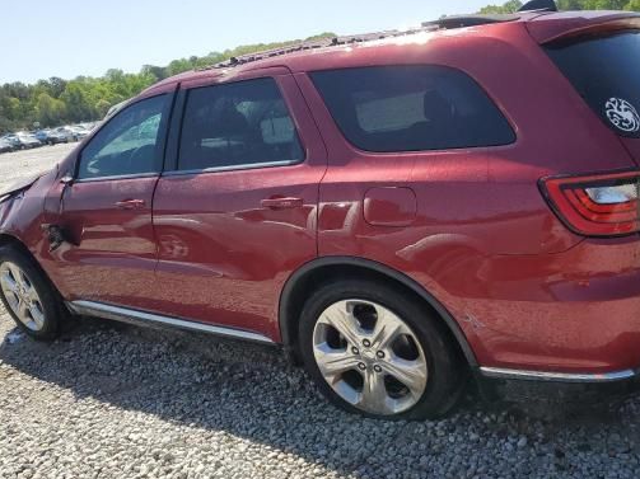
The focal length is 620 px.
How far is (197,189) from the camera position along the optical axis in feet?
10.9

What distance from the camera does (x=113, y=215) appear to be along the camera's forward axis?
12.6 ft

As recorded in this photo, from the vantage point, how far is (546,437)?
2.69m

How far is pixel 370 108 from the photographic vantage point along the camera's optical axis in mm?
2777

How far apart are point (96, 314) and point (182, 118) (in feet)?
5.16

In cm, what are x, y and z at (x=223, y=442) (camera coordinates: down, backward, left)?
(101, -312, 48)

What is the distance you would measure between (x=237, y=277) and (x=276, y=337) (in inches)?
14.6

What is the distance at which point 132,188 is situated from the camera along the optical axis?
3.73 meters

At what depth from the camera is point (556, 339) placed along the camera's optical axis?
92.1 inches

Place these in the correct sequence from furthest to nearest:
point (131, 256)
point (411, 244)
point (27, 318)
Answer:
point (27, 318), point (131, 256), point (411, 244)

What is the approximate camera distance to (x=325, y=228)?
9.10 ft

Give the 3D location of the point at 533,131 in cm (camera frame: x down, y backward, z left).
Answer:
(-40, -230, -80)

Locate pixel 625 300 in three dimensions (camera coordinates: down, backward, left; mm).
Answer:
(221, -2213, -1103)

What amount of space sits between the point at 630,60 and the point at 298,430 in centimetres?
227

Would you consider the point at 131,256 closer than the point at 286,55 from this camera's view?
No

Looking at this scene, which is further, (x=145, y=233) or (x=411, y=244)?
(x=145, y=233)

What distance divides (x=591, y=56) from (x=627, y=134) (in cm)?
40

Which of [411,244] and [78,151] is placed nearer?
[411,244]

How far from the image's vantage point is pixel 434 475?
103 inches

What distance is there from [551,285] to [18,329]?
4.44 m

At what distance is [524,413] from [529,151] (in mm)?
1288

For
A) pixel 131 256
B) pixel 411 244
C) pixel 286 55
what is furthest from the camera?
pixel 131 256

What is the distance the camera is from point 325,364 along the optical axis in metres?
3.06
